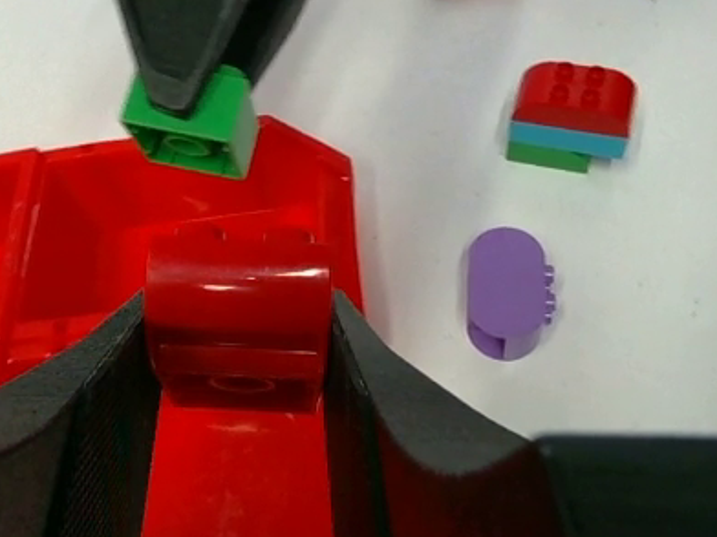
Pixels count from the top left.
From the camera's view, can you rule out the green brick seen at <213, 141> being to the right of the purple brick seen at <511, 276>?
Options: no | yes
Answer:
yes
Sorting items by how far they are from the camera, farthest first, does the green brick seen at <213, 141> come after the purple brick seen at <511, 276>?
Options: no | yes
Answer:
yes
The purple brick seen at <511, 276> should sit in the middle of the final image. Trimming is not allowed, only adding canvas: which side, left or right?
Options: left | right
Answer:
right
